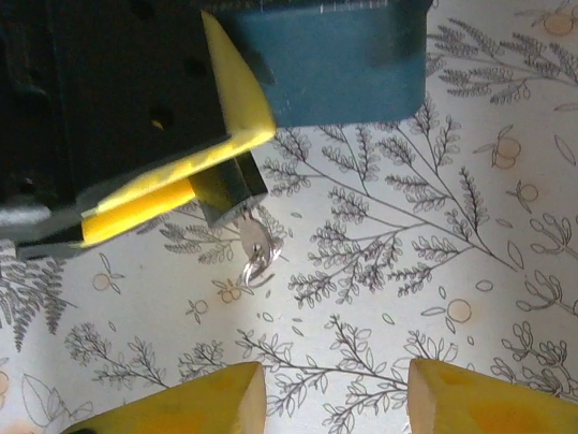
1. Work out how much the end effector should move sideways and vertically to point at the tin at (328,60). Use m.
0.001 m to the left / 0.062 m up
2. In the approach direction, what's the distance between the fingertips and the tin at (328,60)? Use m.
0.070 m
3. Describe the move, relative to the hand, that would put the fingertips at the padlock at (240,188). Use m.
0.029 m to the left / 0.026 m up / 0.054 m forward
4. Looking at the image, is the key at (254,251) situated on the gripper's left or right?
Left
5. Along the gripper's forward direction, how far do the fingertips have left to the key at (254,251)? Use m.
0.091 m
